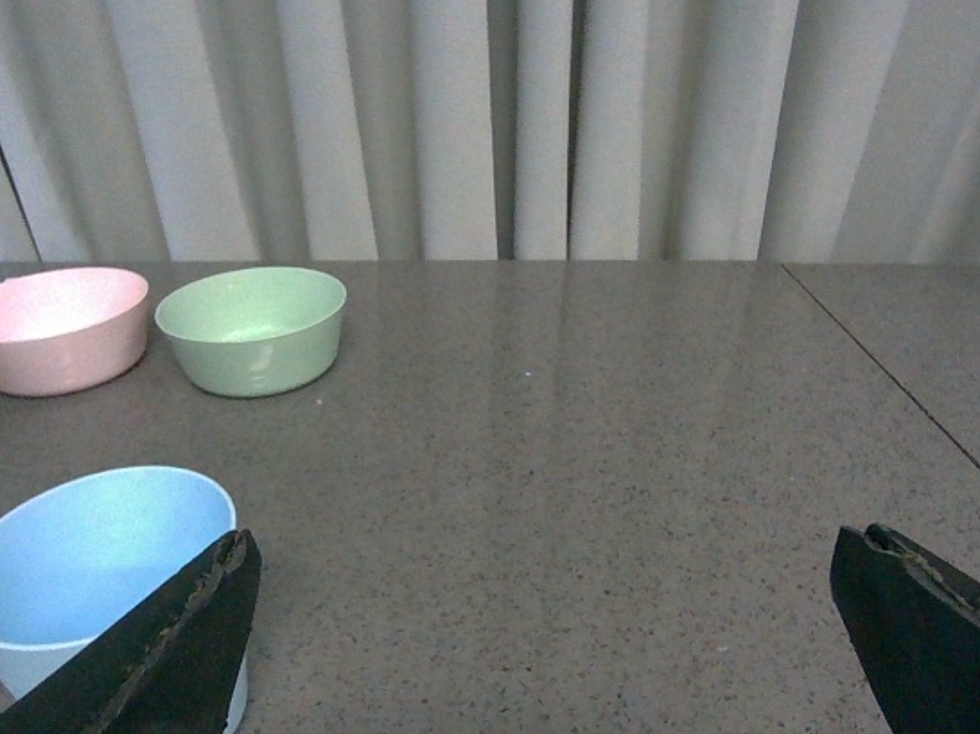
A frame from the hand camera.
- Along the tool's up/down axis, how far is the blue cup @ (74,575) from the gripper's pointing line, in inches?
- Down: 4.0 inches
- is the gripper right of the blue cup @ (74,575)
True or false?
- True
- How far is it, along the gripper's heading, from the fingertips to the blue cup @ (74,575), in inches?
- 3.7 inches
